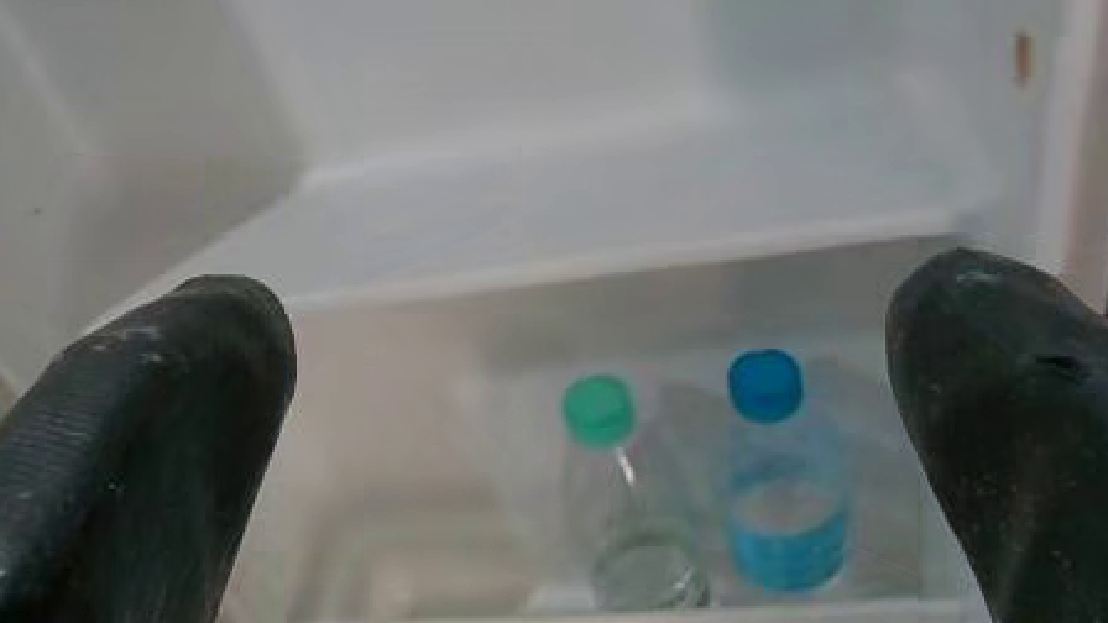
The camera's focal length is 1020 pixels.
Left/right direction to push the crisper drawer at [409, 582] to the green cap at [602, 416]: right.
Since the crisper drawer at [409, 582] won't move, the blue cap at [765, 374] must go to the left in the image to meet it.
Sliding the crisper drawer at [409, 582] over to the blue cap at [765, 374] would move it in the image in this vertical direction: up.
